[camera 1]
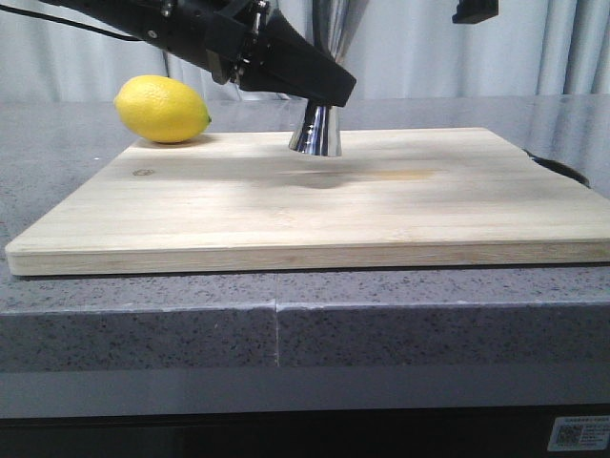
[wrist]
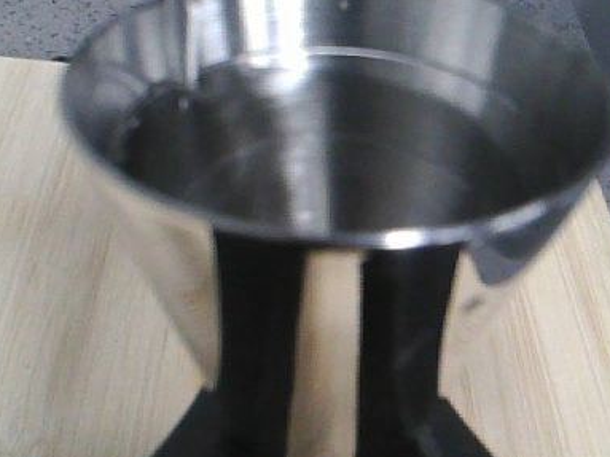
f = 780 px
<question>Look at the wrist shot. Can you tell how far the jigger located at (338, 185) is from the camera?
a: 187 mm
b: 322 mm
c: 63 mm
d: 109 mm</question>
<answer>d</answer>
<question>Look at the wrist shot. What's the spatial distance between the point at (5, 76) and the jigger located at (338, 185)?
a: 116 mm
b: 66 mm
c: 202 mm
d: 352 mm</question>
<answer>c</answer>
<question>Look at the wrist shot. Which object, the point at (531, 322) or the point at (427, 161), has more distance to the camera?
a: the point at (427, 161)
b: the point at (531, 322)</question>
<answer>b</answer>
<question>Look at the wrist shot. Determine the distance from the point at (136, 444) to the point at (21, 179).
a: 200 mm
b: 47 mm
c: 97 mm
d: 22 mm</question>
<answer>c</answer>
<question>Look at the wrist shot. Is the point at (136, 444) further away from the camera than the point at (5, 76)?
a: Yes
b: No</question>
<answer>b</answer>
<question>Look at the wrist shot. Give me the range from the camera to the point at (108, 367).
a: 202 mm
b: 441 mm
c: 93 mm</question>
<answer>a</answer>
